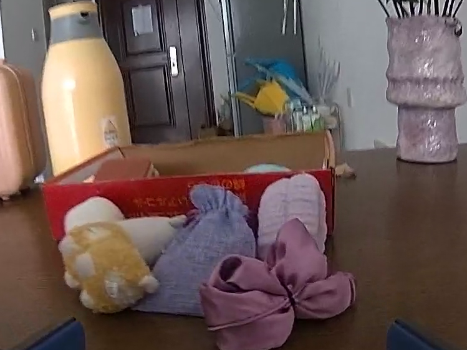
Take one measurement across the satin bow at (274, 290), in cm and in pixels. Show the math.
Actual size ≈ 9.0 cm
Edges: (209, 328), (326, 260)
Size in pixels = √((326 - 209)² + (328 - 260)²) = 135 px
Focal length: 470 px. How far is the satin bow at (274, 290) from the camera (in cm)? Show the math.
Depth = focal length × actual size / size in pixels = 470 × 9.0 / 135 = 31.3 cm
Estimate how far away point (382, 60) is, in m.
1.525
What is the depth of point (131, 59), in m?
4.745
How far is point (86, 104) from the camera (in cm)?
68.2
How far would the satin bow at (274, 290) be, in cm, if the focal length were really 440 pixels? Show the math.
Depth = focal length × actual size / size in pixels = 440 × 9.0 / 135 = 29.3 cm
